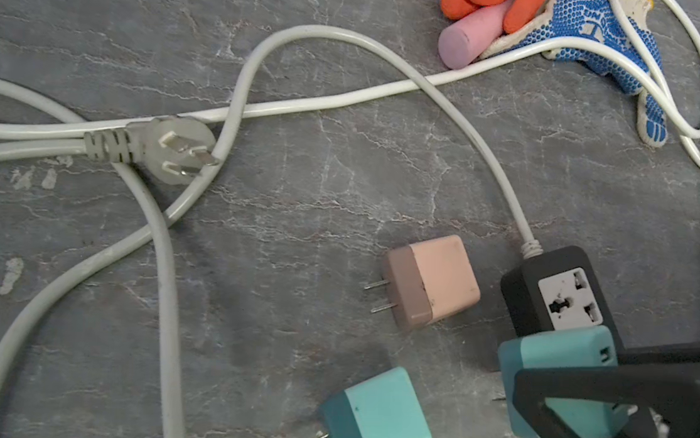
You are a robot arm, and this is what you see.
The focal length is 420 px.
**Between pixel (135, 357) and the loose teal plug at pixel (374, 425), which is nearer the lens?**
loose teal plug at pixel (374, 425)

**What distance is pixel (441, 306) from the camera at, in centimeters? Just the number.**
22.3

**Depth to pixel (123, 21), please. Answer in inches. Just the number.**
12.1

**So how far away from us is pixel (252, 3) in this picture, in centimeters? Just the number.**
32.3

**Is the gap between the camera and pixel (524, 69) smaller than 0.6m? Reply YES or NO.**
YES

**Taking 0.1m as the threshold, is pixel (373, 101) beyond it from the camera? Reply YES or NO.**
YES

